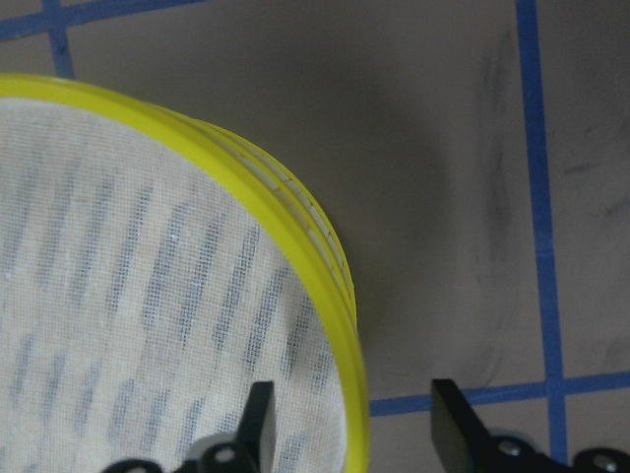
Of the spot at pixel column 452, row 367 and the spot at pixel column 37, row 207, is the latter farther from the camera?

no

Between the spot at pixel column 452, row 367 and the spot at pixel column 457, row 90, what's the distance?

approximately 15.0 centimeters

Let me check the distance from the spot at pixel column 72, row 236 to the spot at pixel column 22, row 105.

approximately 4.8 centimeters

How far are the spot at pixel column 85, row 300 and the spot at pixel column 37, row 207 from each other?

approximately 3.9 centimeters

